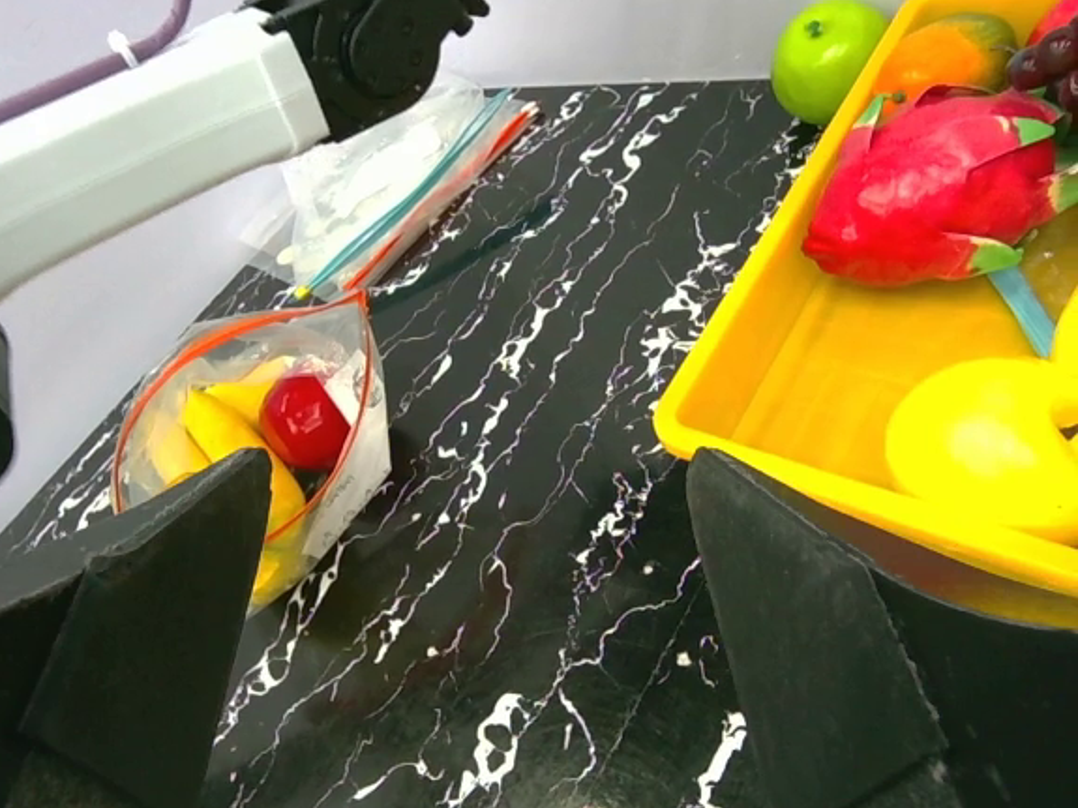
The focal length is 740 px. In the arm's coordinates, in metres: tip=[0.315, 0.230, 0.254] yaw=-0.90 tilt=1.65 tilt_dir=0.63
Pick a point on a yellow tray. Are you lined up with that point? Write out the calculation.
Yellow tray: pixel (805, 359)
Where the gripper would land if lowered vertically: (727, 789)
Offset right in the picture ≈ 0.093 m
Offset up in the picture ≈ 0.203 m
Picture right, in the arm's axes = (cos(yaw), sin(yaw)) = (cos(-0.90), sin(-0.90)) = (0.622, -0.783)
Picture up, in the arm's axes = (-sin(yaw), cos(yaw)) = (0.783, 0.622)
Move = offset right × picture right + offset up × picture up = 0.093 × (0.622, -0.783) + 0.203 × (0.783, 0.622) = (0.217, 0.053) m
New position = tip + move = (0.315, 0.230) + (0.217, 0.053) = (0.532, 0.283) m
Length of the move = √(0.217² + 0.053²) = 0.223 m
Lined up (within 0.02 m)? 0.223 ≥ 0.02, so no
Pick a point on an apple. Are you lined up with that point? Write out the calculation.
Apple: pixel (304, 428)
Where the gripper would land if lowered vertically: (727, 789)
Offset right in the picture ≈ -0.211 m
Offset up in the picture ≈ 0.223 m
Picture right, in the arm's axes = (cos(yaw), sin(yaw)) = (cos(-0.90), sin(-0.90)) = (0.622, -0.783)
Picture up, in the arm's axes = (-sin(yaw), cos(yaw)) = (0.783, 0.622)
Move = offset right × picture right + offset up × picture up = -0.211 × (0.622, -0.783) + 0.223 × (0.783, 0.622) = (0.043, 0.304) m
New position = tip + move = (0.315, 0.230) + (0.043, 0.304) = (0.358, 0.534) m
Length of the move = √(0.043² + 0.304²) = 0.307 m
Lined up (within 0.02 m)? 0.307 ≥ 0.02, so no
